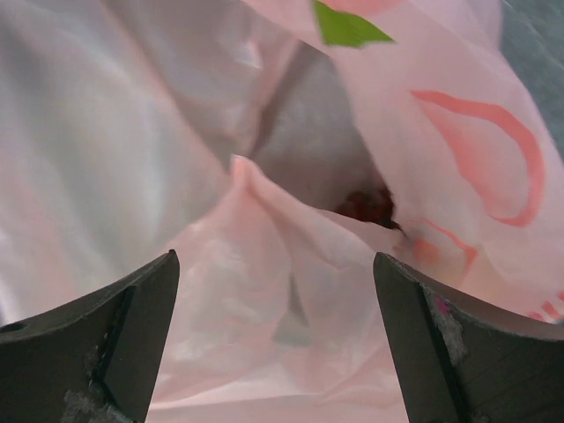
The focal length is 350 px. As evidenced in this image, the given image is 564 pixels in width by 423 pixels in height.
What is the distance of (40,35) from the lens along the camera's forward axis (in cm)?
24.2

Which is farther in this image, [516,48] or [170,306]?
[516,48]

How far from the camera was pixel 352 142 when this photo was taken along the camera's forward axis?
10.81 inches

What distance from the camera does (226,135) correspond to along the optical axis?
0.272 metres

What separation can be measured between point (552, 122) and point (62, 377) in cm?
33.9

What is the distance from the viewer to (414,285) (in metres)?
0.105

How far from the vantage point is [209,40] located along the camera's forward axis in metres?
0.249

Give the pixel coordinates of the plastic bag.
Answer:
[220, 291]

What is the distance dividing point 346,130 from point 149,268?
0.198m

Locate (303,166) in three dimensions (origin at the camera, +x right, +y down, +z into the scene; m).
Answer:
(0.019, -0.038, 0.282)

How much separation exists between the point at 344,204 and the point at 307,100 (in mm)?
90

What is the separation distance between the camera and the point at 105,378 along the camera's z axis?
86 millimetres

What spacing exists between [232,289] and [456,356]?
0.153 m

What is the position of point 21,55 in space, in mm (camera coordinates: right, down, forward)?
(-186, -113, 245)

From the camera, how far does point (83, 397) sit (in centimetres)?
7.7

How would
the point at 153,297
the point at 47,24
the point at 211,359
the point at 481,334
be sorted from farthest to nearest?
the point at 47,24 > the point at 211,359 > the point at 153,297 > the point at 481,334

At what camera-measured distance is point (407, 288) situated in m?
0.110

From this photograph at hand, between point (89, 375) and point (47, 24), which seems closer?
point (89, 375)
